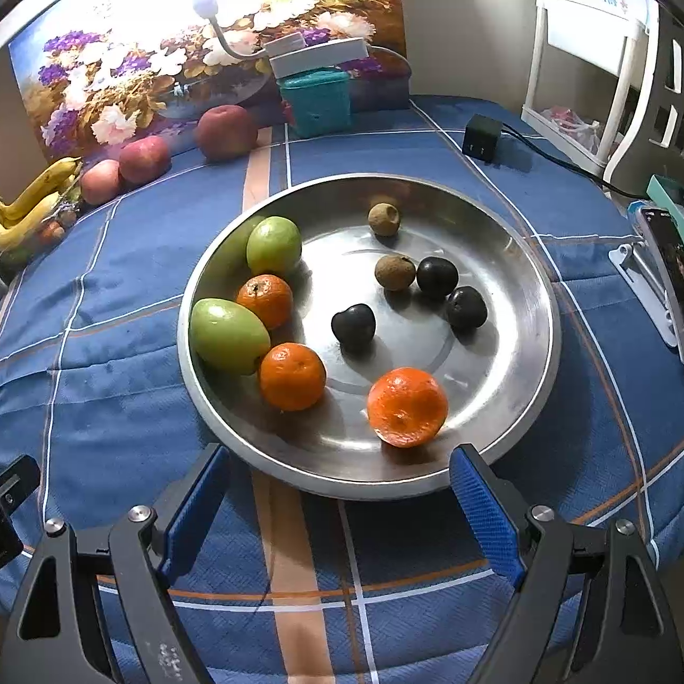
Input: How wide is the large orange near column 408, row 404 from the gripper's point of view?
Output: 38 mm.
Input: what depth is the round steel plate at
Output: 177 mm.
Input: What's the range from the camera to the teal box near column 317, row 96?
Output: 281 mm.
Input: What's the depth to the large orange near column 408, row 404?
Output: 143 mm.
